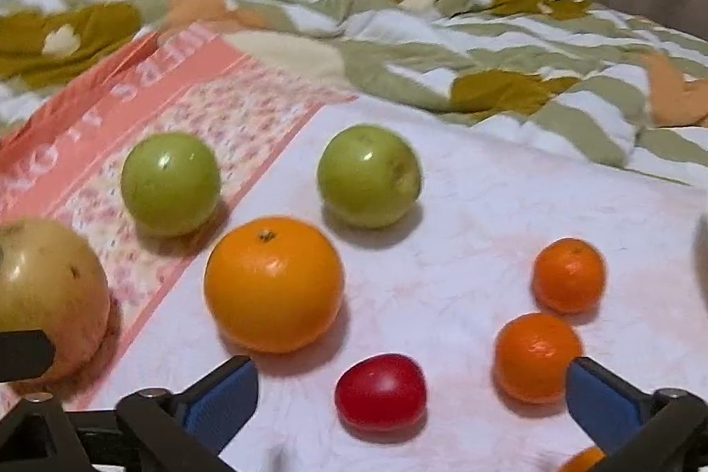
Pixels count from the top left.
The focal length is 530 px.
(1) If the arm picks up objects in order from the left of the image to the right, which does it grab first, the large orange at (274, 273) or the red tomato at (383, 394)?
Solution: the large orange
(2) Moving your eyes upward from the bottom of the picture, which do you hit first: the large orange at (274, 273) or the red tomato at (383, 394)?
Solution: the red tomato
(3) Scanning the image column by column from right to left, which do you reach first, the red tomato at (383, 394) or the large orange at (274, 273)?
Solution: the red tomato
